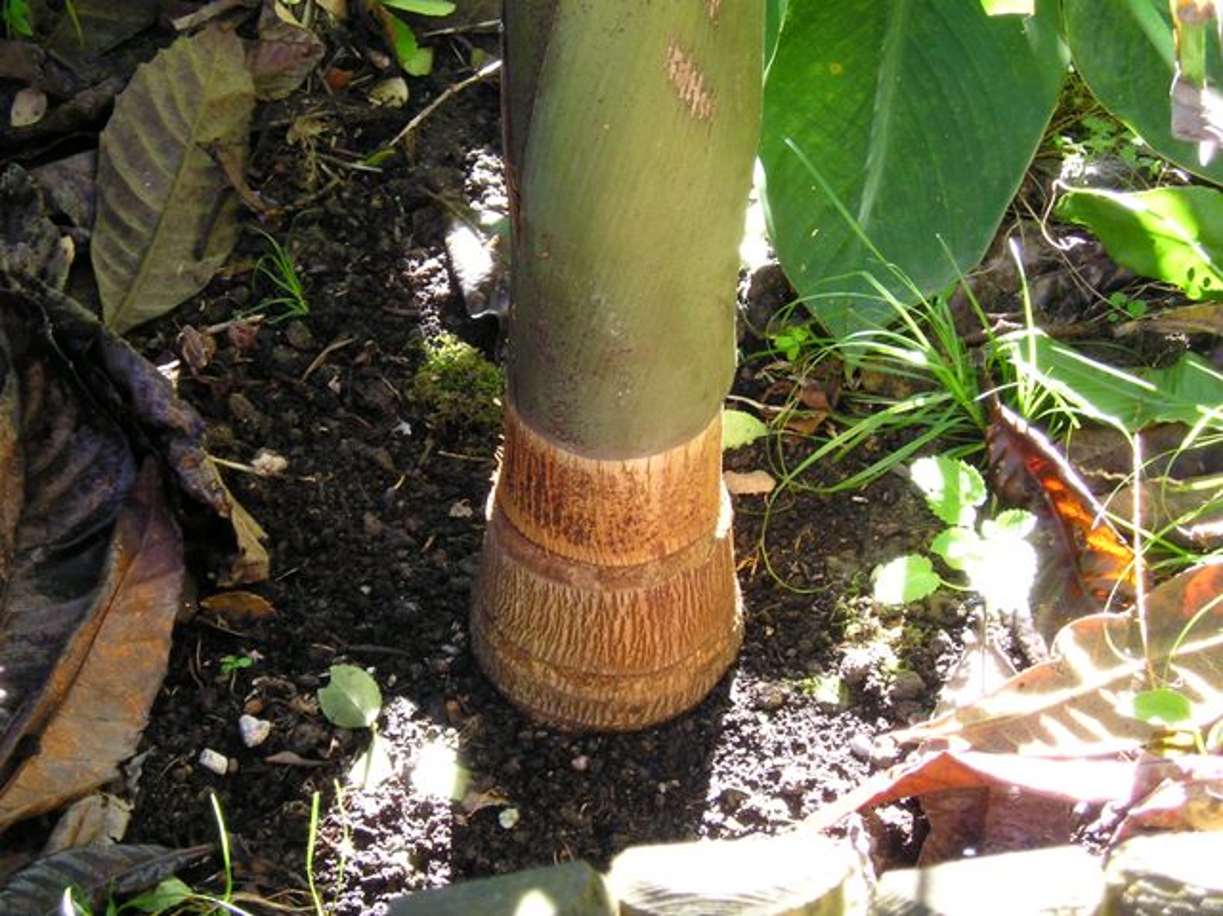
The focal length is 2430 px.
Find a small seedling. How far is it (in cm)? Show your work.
Location: (964, 542)
Opposite edges: (910, 469), (1025, 607)
Apparent size = sqrt((1025 - 910)^2 + (607 - 469)^2) = 180 px
Real size: about 8.5 cm
Depth = focal length * real size / apparent size = 2430 * 8.5 / 180 = 114.8 cm
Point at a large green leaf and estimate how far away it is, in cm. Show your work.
Location: (169, 178)
Opposite edges: (127, 327), (211, 29)
Apparent size = sqrt((211 - 127)^2 + (327 - 29)^2) = 310 px
Real size: about 17.6 cm
Depth = focal length * real size / apparent size = 2430 * 17.6 / 310 = 138.0 cm
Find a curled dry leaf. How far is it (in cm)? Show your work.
Location: (1059, 524)
Opposite edges: (996, 402), (1099, 609)
Apparent size = sqrt((1099 - 996)^2 + (609 - 402)^2) = 231 px
Real size: about 11.7 cm
Depth = focal length * real size / apparent size = 2430 * 11.7 / 231 = 123.1 cm
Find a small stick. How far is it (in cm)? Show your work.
Location: (444, 100)
Opposite edges: (386, 144), (499, 62)
Apparent size = sqrt((499 - 386)^2 + (144 - 62)^2) = 140 px
Real size: about 8.4 cm
Depth = focal length * real size / apparent size = 2430 * 8.4 / 140 = 145.8 cm
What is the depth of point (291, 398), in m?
1.32
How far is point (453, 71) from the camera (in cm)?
149.8
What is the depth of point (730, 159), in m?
1.01
